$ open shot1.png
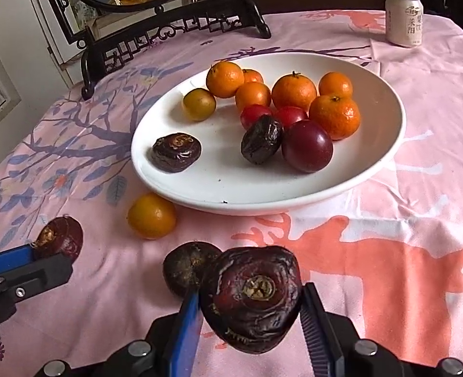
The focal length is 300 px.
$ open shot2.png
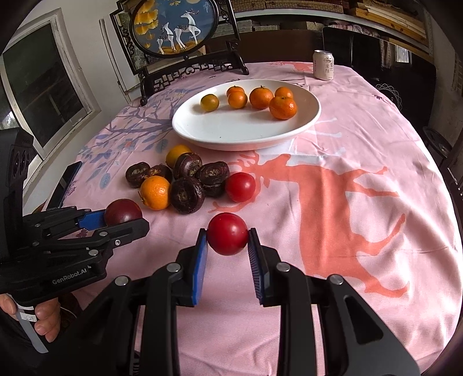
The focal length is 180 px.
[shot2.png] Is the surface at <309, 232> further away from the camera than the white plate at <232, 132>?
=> No.
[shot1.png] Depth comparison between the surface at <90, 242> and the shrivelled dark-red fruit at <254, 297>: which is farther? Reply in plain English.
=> The more distant is the surface at <90, 242>.
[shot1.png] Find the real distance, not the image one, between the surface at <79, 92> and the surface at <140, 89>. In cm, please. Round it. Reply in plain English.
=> About 23 cm, straight-line.
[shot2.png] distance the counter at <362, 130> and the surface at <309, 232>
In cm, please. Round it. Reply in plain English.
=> I'd say 21 cm.
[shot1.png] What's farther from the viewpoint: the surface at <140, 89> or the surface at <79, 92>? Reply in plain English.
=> Probably the surface at <79, 92>.
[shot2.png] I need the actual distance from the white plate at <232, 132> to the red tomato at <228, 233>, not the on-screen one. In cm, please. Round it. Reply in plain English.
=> That's roughly 20 cm.
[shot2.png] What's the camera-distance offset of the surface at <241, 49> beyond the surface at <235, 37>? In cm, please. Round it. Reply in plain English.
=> The gap is 51 cm.
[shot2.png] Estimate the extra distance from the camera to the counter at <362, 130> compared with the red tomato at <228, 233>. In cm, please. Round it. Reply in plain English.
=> Roughly 12 cm.
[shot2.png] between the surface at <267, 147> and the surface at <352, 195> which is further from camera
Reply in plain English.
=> The surface at <267, 147> lies farther out.
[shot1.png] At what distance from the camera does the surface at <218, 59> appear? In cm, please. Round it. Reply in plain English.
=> The depth is 47 cm.
